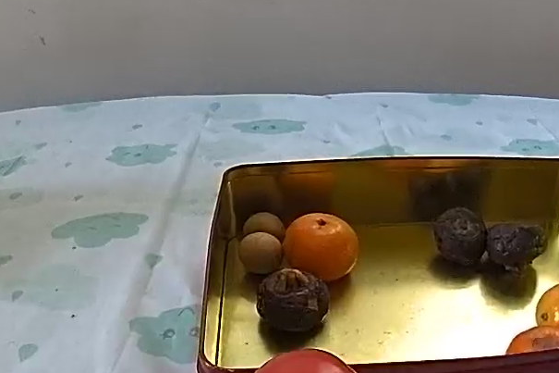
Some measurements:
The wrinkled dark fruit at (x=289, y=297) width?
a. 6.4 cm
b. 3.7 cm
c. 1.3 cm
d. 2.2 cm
b
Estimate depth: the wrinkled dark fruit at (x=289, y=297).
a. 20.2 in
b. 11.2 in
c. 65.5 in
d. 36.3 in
b
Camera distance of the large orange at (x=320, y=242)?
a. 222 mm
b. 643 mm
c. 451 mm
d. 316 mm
d
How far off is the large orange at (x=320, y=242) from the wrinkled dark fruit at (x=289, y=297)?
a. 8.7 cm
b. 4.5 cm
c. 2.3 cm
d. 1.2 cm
b
